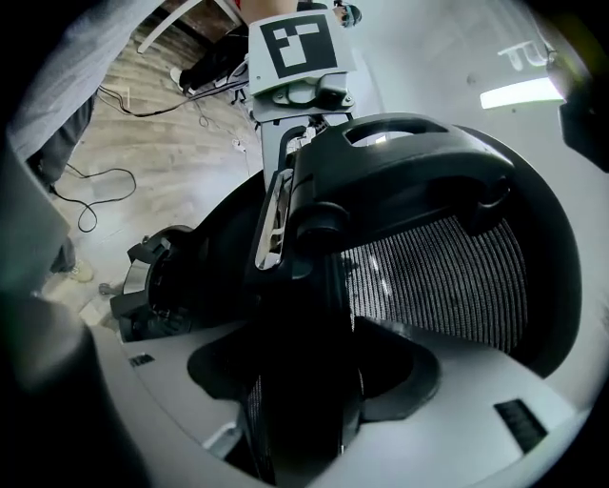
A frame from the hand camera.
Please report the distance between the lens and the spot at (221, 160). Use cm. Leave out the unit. 166.1
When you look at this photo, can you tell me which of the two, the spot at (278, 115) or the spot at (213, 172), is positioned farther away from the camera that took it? spot at (213, 172)
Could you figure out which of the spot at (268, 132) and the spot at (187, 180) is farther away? spot at (187, 180)
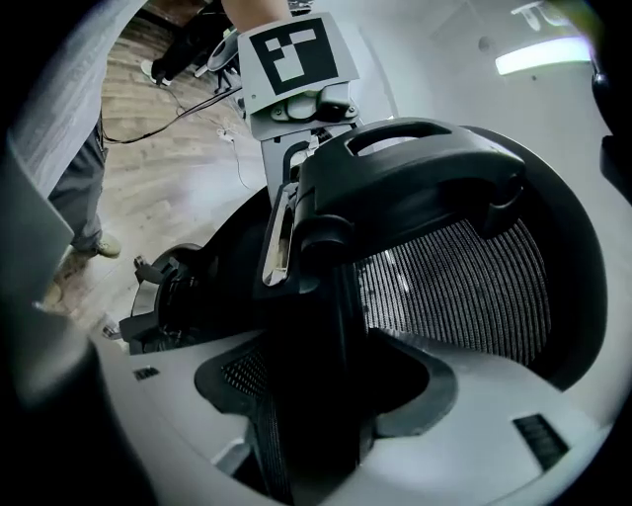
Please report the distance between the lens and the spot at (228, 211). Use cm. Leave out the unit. 163.9
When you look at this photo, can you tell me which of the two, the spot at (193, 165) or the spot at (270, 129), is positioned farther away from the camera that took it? spot at (193, 165)
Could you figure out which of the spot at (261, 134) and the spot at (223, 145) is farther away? spot at (223, 145)
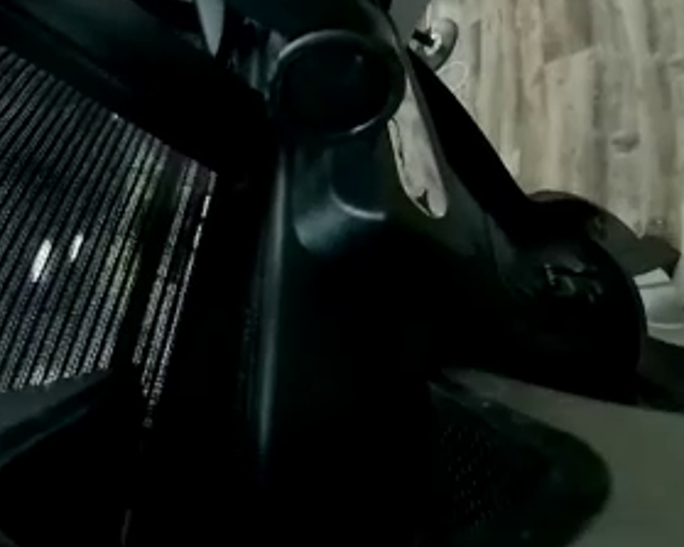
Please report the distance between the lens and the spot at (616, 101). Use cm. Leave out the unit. 114.3
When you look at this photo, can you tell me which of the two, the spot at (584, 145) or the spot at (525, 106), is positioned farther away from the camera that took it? spot at (525, 106)
